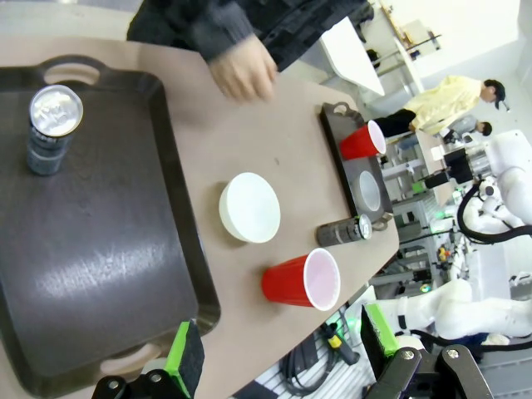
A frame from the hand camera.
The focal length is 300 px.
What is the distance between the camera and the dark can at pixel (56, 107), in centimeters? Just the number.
21.3
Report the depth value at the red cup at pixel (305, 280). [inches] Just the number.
16.6
